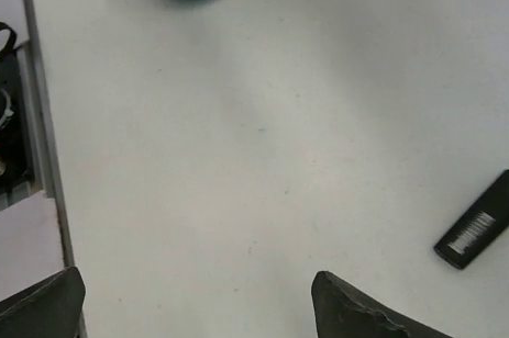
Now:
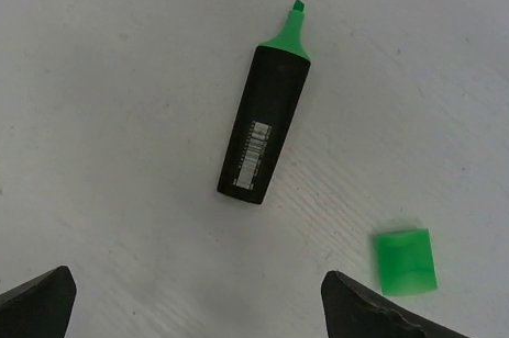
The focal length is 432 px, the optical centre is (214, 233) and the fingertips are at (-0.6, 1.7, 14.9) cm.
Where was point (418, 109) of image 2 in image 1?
out of view
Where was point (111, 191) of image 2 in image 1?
[356, 221]
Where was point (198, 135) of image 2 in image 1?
[434, 210]
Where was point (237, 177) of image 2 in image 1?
[453, 241]
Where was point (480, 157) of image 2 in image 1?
out of view
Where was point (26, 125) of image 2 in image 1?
[323, 163]
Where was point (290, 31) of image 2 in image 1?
out of view
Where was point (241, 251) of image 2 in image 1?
[429, 297]
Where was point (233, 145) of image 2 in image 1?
[459, 222]
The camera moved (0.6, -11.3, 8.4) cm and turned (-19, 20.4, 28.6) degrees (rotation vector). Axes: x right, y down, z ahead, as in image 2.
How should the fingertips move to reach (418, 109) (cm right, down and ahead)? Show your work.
In image 1: out of view, so can't triangulate
Depth by eye: about 21.6 cm
Right of the camera = (x - centre x) * depth / focal length = (418 - 214) * 21.6 / 432 = 10.2 cm
Down from the camera = (y - centre y) * depth / focal length = (109 - 233) * 21.6 / 432 = -6.2 cm
Offset = (right, down, depth) - fingertips = (10.2, -6.2, 21.6) - (-0.6, 1.7, 14.9) = (10.8, -7.9, 6.7) cm
Between the fingers? no
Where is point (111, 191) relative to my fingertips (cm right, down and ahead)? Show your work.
In image 1: (356, 221)
Lens distortion: small
Corrected for the turn = (356, 221) rotated by (19, -20.4, -28.6) degrees = (147, 47)
Disparity in y = 47 - 191 = -144 px
Pixels from centre = 47 - 233 = -186 px
Depth = (focal length * move down - pixels from centre * move ahead) / disparity = (432 * (-11.3) - (-186) * 8.4) / (-144) = (-4881.6 - (-1562.4)) / (-144) = -3319.2 / (-144) = 23.0 cm
Right of the camera = (x - centre x) * depth / focal length = (111 - 214) * 23.0 / 432 = -5.5 cm
Down from the camera = (y - centre y) * depth / focal length = (191 - 233) * 23.0 / 432 = -2.2 cm
Offset = (right, down, depth) - fingertips = (-5.5, -2.2, 23.0) - (-0.6, 1.7, 14.9) = (-4.9, -3.9, 8.1) cm
Between the fingers? no
